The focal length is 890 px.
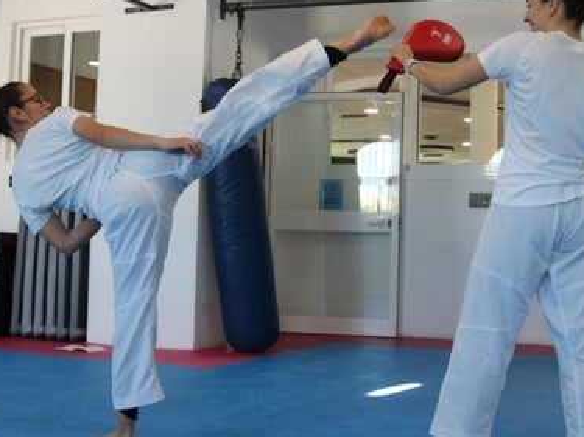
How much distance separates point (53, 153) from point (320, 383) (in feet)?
7.02

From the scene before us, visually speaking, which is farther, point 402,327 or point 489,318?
point 402,327

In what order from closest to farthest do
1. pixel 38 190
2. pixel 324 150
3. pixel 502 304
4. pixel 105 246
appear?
1. pixel 502 304
2. pixel 38 190
3. pixel 105 246
4. pixel 324 150

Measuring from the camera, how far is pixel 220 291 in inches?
233

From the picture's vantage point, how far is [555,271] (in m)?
2.60

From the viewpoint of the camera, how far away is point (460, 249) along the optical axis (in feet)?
23.0

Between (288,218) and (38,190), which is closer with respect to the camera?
(38,190)

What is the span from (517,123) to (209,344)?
3983mm

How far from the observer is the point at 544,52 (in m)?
2.57

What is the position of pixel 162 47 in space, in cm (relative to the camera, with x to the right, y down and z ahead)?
(-90, -120, 627)

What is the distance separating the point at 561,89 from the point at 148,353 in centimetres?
160

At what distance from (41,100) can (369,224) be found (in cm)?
423

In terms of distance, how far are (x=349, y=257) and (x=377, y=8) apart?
7.01 feet

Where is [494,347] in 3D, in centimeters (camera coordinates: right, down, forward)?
(59, 38, 257)

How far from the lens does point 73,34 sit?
7.28 metres

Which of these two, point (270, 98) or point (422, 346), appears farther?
point (422, 346)

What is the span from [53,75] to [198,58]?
1835 millimetres

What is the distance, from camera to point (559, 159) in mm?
2569

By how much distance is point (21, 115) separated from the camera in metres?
3.26

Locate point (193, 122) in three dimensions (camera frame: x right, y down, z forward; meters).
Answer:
(-0.33, -0.33, 3.06)

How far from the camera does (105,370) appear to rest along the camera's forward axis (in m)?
5.01

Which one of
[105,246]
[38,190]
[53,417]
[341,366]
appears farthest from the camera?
[105,246]

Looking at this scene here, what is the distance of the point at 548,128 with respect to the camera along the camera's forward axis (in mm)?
2569
